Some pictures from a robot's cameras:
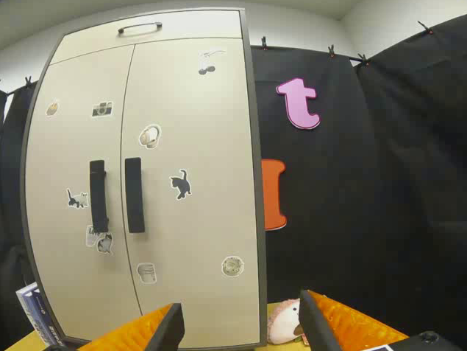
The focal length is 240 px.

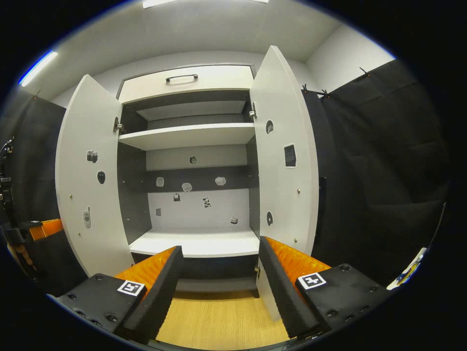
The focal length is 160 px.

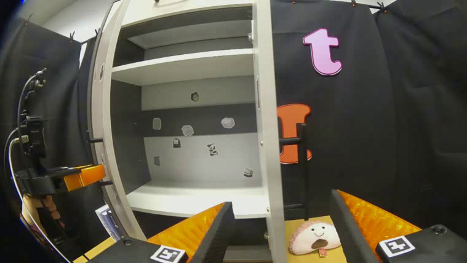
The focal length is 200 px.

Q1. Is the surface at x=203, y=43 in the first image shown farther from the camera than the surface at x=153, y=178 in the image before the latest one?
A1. no

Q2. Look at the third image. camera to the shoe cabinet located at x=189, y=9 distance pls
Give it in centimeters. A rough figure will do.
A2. ~46 cm

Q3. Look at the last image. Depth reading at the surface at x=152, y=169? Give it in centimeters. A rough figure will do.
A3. ~89 cm

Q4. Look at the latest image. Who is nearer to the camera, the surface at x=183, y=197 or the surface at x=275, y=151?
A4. the surface at x=275, y=151

